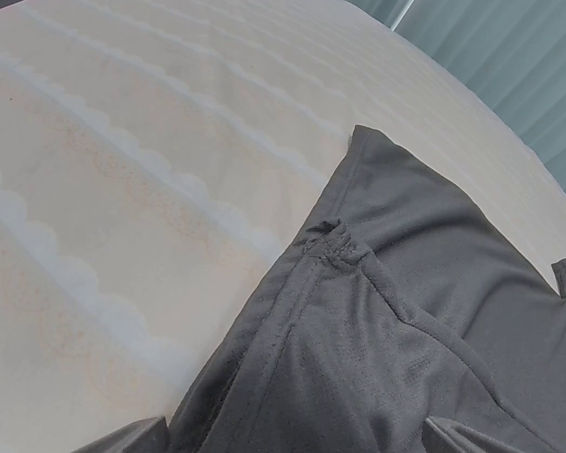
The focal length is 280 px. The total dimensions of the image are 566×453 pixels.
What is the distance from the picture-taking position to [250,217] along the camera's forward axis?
0.163m

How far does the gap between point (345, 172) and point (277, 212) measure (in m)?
0.077

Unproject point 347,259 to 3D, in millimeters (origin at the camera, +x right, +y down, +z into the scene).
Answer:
(37, 19, 160)

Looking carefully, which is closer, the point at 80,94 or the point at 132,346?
the point at 132,346

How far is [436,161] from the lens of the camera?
331mm

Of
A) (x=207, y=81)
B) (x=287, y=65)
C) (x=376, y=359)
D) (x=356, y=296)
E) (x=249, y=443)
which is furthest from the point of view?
(x=287, y=65)

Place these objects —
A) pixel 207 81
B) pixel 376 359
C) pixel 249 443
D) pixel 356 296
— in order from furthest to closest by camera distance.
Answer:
pixel 207 81, pixel 356 296, pixel 376 359, pixel 249 443

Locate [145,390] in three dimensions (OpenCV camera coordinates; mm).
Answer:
(-55, 61, 91)

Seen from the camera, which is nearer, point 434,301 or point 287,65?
point 434,301

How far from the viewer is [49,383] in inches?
3.07

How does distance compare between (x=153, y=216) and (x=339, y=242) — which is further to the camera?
(x=339, y=242)

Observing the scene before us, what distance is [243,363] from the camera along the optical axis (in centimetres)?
10.5

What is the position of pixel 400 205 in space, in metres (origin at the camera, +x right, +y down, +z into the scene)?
(0.092, -0.019, 0.214)

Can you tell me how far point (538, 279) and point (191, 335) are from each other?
40.1 cm

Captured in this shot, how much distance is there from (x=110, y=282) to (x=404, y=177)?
23.1cm

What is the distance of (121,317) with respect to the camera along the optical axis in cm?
10.5

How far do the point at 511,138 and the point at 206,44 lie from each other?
3.488ft

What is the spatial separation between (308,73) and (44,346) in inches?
14.21

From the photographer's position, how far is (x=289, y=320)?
127 millimetres

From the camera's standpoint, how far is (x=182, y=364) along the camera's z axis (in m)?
0.102

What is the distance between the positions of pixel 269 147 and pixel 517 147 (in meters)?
1.016

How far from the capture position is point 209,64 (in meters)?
0.262

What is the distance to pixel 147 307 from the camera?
0.111m
